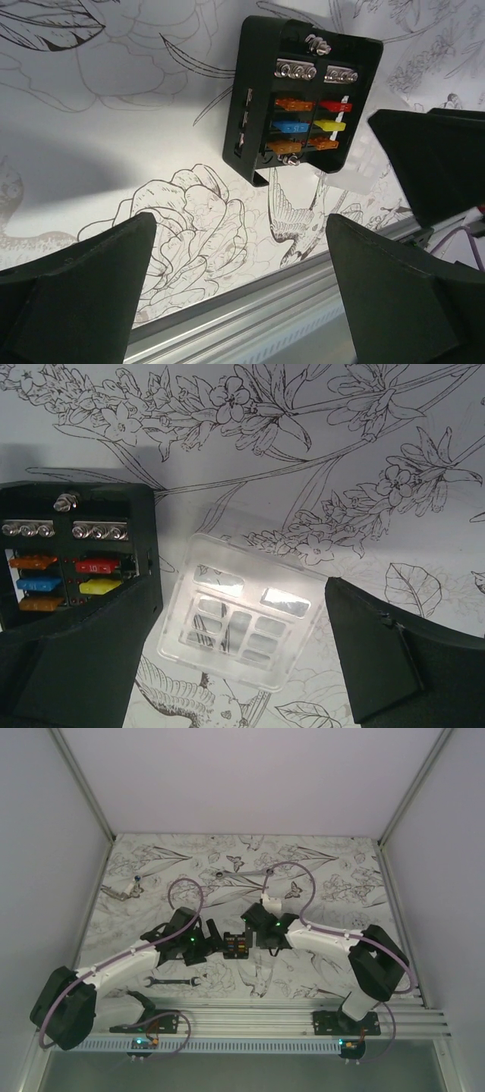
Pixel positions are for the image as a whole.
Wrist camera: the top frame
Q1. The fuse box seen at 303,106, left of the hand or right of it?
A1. right

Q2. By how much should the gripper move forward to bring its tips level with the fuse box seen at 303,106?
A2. about 60 mm

